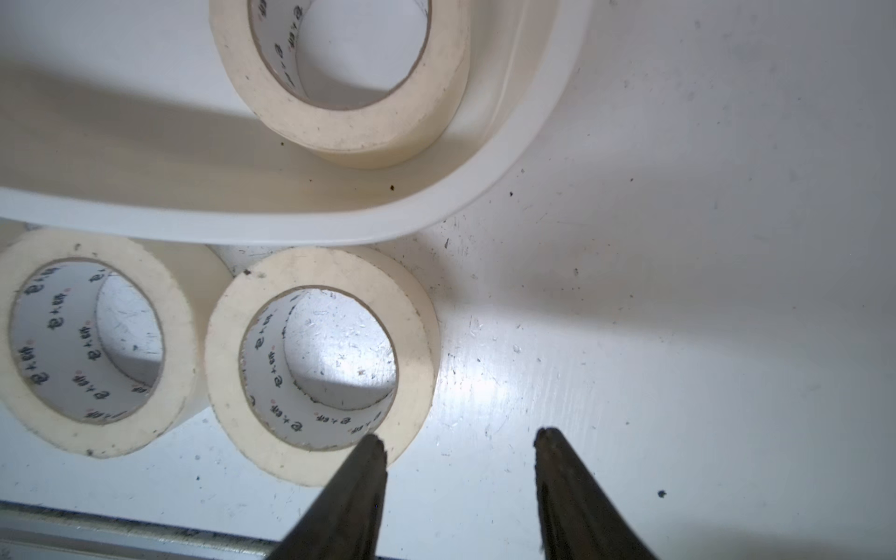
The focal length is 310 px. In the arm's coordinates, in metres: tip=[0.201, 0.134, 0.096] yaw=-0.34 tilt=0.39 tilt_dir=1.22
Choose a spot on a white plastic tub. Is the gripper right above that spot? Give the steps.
White plastic tub: at (138, 150)
Spot straight below the gripper: (453, 352)
Gap right in the picture ≈ -0.181 m
Gap up in the picture ≈ 0.110 m
Picture right, in the arm's axes = (cos(yaw), sin(yaw)) = (cos(-0.34), sin(-0.34)) = (0.943, -0.333)
Picture up, in the arm's axes = (-sin(yaw), cos(yaw)) = (0.333, 0.943)
Move = gap right * picture right + gap up * picture up = -0.181 * (0.943, -0.333) + 0.110 * (0.333, 0.943) = (-0.134, 0.164) m
New position = tip + move = (0.201, 0.134) + (-0.134, 0.164) = (0.067, 0.298) m
Length of the move = sqrt((-0.134)^2 + 0.164^2) = 0.212 m
Lined up (within 0.02 m)? 0.212 >= 0.02, so no
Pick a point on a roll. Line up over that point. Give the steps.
Roll: at (297, 434)
Spot straight below the gripper: (453, 352)
Gap right in the picture ≈ -0.084 m
Gap up in the picture ≈ -0.034 m
Picture right, in the arm's axes = (cos(yaw), sin(yaw)) = (cos(-0.34), sin(-0.34)) = (0.943, -0.333)
Picture up, in the arm's axes = (-sin(yaw), cos(yaw)) = (0.333, 0.943)
Move = gap right * picture right + gap up * picture up = -0.084 * (0.943, -0.333) + (-0.034) * (0.333, 0.943) = (-0.091, -0.004) m
New position = tip + move = (0.201, 0.134) + (-0.091, -0.004) = (0.110, 0.130) m
Length of the move = sqrt((-0.091)^2 + (-0.004)^2) = 0.091 m
Lined up to begin with (within 0.02 m)? 0.091 >= 0.02, so no
